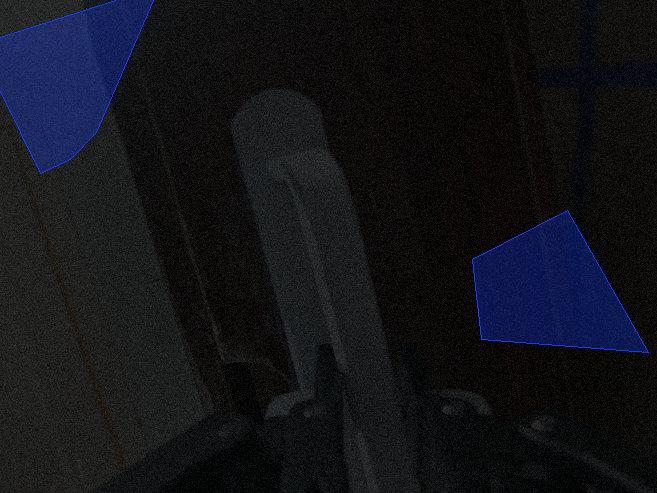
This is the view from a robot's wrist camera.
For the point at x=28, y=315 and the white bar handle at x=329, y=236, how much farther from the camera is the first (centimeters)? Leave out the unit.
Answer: 6.9
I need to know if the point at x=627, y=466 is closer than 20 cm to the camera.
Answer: yes
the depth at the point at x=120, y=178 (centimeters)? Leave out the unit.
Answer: 20.0
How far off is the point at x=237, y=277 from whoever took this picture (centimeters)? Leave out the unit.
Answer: 18.1
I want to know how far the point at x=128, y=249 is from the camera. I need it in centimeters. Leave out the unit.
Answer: 20.3
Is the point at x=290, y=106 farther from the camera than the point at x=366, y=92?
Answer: no
